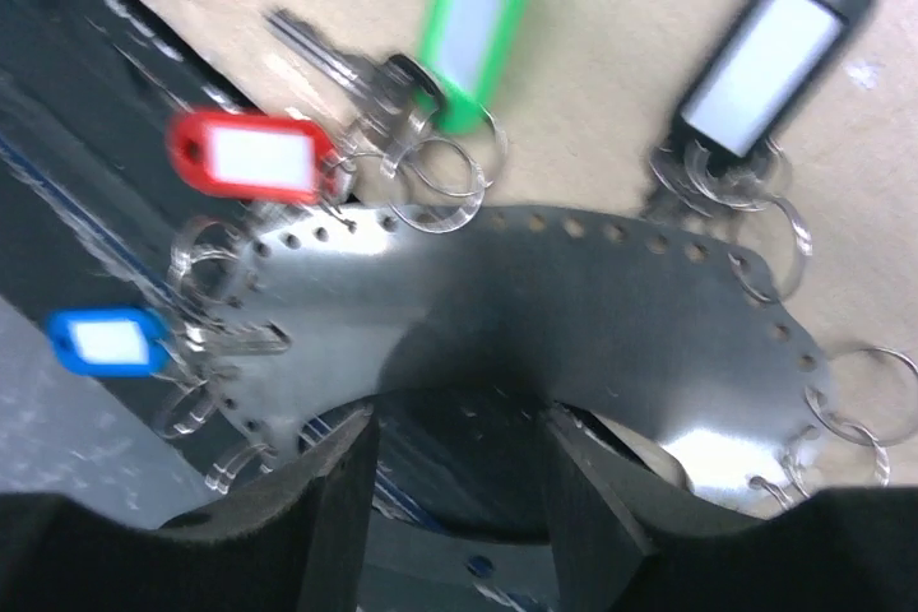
Would the red-tagged key at <242, 156> have to move leftward in the image to sit directly above or below the green-tagged key at <472, 26>? -> No
If someone accidentally deleted half the image and the blue-tagged key at <107, 341> survived, which half went, right or left? -> Right
Sweeping your eyes left to right across the picture, which one do you see second, the blue-tagged key at <107, 341> or the green-tagged key at <472, 26>? -> The green-tagged key
